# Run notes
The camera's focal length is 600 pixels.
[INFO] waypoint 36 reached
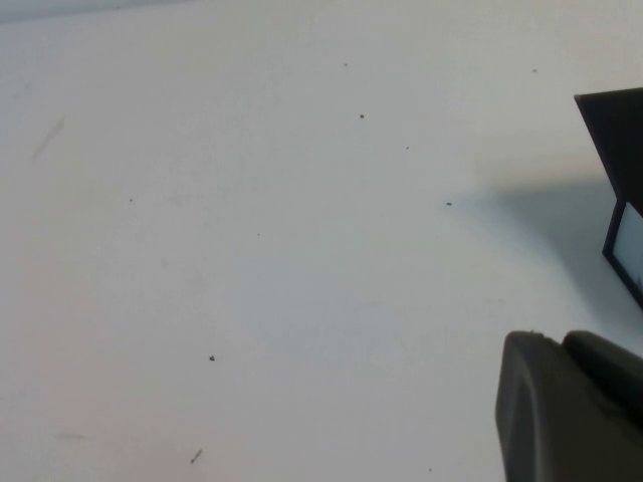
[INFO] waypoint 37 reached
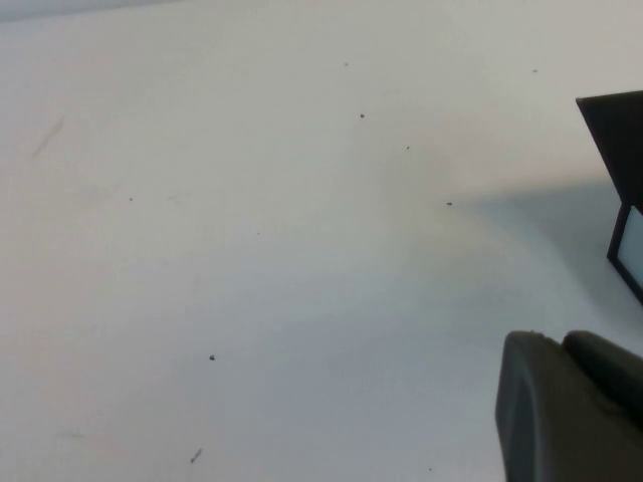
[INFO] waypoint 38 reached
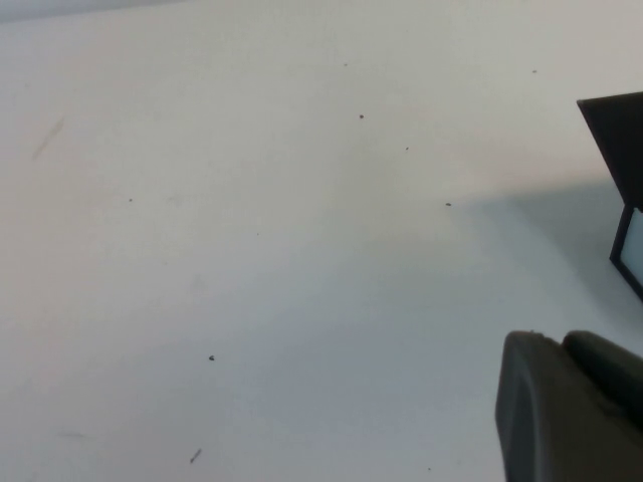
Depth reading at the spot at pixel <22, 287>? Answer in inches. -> 12.3in
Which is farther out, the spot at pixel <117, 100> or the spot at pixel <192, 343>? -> The spot at pixel <117, 100>
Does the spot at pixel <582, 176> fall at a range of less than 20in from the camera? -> Yes
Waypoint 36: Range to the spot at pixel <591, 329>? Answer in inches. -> 10.0in
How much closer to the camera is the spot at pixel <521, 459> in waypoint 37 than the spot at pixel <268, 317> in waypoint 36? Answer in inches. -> 7.5in
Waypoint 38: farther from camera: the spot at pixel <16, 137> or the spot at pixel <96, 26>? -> The spot at pixel <96, 26>
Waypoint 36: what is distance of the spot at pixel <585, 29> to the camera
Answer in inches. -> 17.2in
